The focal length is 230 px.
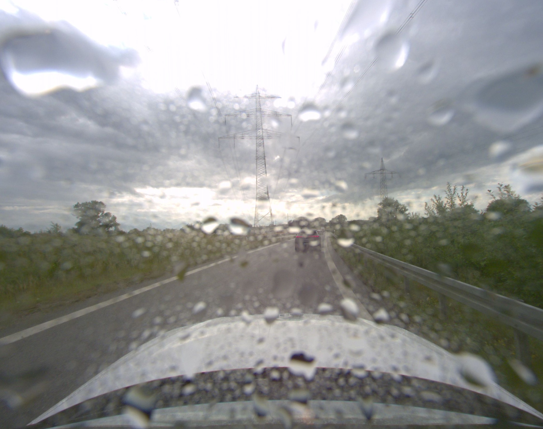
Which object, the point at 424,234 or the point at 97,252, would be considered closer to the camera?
the point at 424,234

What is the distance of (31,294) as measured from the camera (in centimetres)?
683

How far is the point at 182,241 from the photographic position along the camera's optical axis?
57.0 ft

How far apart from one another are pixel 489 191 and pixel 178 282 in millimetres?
8561

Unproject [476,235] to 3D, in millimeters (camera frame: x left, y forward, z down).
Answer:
(-4856, 5290, 503)

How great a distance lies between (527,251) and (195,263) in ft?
35.8

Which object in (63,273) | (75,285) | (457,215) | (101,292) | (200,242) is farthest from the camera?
(200,242)

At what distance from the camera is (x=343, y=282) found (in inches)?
253

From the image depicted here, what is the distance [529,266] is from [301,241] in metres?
11.1

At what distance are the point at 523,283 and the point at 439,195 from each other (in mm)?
7840

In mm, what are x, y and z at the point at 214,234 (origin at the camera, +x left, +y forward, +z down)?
(5990, 24907, 2153)

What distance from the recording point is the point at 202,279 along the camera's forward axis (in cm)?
704

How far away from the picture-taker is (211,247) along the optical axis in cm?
1927

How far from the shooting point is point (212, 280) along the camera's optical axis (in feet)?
22.5

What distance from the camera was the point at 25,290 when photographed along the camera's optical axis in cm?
747

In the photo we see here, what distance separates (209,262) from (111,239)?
834 centimetres

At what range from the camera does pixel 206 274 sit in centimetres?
795

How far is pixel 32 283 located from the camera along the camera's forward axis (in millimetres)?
7643

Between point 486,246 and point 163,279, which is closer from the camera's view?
point 486,246

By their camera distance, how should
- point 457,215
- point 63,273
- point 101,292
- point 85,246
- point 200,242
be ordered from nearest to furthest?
point 101,292
point 63,273
point 457,215
point 85,246
point 200,242

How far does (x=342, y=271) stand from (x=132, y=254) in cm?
1144

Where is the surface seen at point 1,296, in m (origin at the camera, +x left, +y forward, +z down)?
(7.52, 6.73, 2.28)

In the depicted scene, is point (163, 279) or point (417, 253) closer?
point (163, 279)
